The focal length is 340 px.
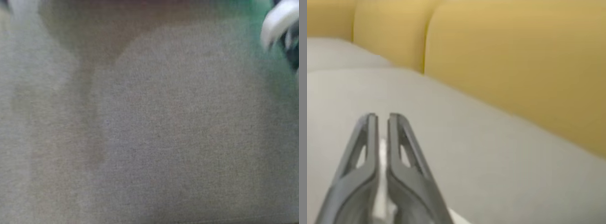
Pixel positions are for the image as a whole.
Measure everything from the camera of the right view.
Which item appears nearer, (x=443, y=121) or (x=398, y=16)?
(x=443, y=121)

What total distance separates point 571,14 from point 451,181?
581 mm

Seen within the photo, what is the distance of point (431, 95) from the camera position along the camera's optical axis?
1.027 metres

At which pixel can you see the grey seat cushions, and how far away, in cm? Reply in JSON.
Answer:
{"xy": [490, 158], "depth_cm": 64.9}

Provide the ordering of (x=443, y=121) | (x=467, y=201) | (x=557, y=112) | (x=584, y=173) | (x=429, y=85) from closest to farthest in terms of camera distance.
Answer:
(x=467, y=201) → (x=584, y=173) → (x=443, y=121) → (x=557, y=112) → (x=429, y=85)

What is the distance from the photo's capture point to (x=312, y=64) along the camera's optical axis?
1.407 metres

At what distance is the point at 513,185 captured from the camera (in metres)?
0.584

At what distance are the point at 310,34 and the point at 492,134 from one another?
205.2cm

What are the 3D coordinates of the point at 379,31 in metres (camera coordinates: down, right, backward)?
(-0.489, -0.460, -1.976)

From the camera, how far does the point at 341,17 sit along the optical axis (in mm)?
2396

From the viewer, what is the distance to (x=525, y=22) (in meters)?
1.022

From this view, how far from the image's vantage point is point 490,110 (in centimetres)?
95.4

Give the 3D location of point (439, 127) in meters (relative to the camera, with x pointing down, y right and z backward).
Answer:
(0.033, -0.039, -0.761)

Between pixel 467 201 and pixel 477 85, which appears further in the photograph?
pixel 477 85

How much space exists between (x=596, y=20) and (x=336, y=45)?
1.528 meters

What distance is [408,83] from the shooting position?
1143 mm

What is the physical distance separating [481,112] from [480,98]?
0.279 meters

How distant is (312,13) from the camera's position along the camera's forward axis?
2308mm
